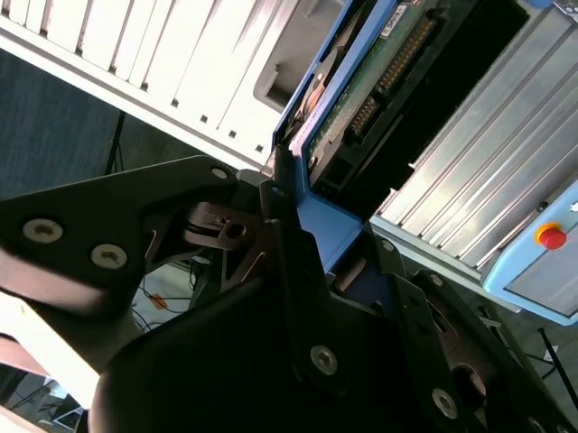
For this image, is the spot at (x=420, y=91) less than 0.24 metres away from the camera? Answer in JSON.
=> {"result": true}
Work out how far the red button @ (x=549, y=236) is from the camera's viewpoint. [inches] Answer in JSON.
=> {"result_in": 18.7}
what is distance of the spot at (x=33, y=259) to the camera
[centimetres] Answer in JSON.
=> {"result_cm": 6.3}
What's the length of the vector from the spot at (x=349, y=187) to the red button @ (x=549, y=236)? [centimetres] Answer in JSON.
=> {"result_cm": 48.3}
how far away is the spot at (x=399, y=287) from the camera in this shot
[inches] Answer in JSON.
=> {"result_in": 4.0}
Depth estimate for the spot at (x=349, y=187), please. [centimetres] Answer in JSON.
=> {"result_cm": 12.4}
